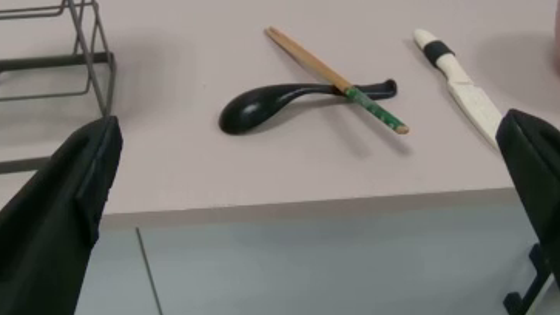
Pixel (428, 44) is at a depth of 51.6 cm.
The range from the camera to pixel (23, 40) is 54.0 cm.
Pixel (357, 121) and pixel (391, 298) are 18.0 cm apart.
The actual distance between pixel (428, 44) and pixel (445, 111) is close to 9.8 cm.
